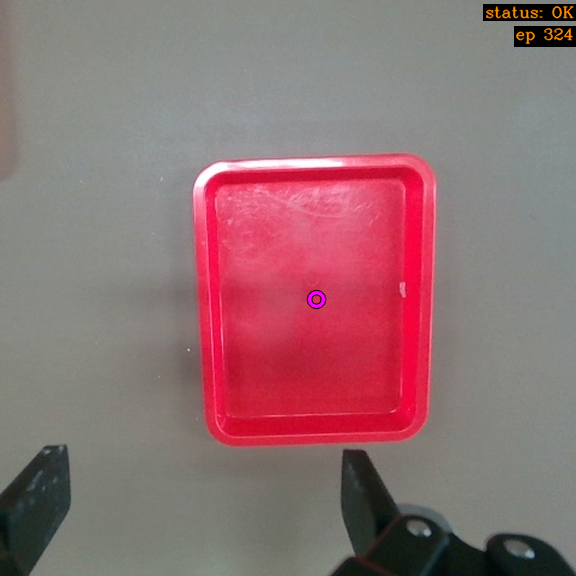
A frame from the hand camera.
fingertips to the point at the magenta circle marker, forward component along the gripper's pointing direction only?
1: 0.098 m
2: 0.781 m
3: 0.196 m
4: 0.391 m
4
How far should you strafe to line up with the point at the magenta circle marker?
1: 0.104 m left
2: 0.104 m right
2
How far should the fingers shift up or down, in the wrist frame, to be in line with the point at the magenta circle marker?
0.003 m up
